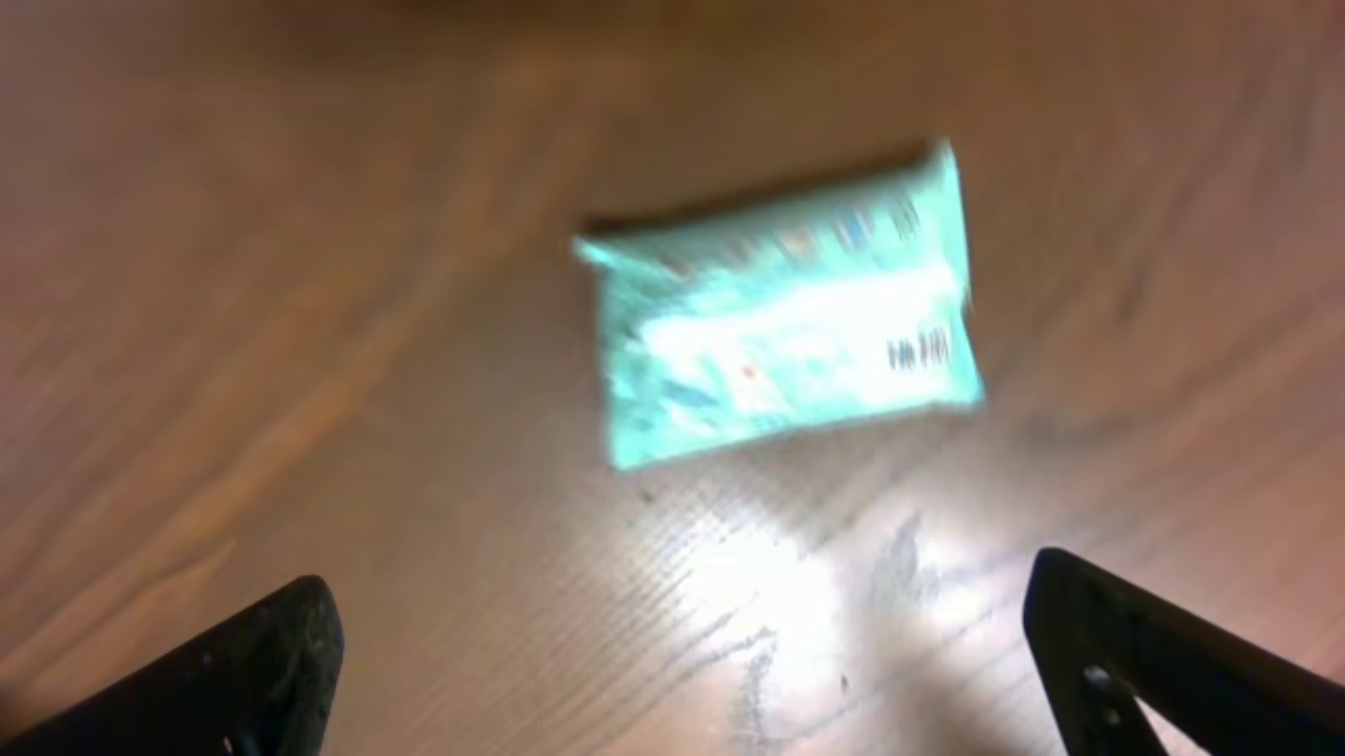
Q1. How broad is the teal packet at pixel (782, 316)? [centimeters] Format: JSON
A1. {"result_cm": 8.6}

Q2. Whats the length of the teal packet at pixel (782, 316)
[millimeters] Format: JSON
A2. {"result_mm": 128}

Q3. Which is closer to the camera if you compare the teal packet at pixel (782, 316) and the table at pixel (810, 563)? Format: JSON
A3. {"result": "teal packet"}

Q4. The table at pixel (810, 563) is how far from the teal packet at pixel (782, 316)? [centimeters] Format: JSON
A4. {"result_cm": 10.4}

